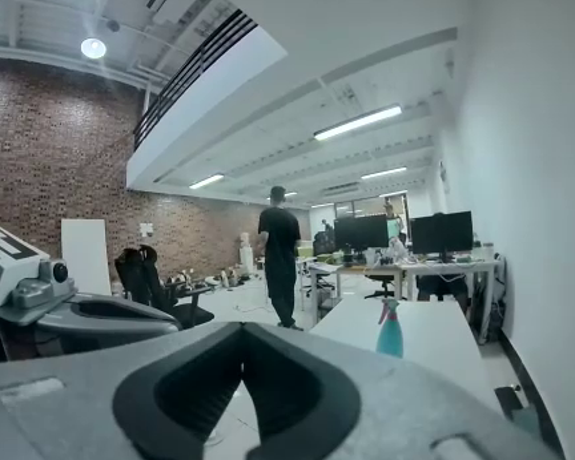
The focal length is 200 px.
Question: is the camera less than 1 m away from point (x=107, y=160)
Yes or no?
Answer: No

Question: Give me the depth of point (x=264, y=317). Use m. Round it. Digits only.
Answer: 2.7

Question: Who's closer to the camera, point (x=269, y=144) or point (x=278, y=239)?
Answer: point (x=278, y=239)

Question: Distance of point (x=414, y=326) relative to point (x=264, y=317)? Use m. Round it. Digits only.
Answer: 2.3

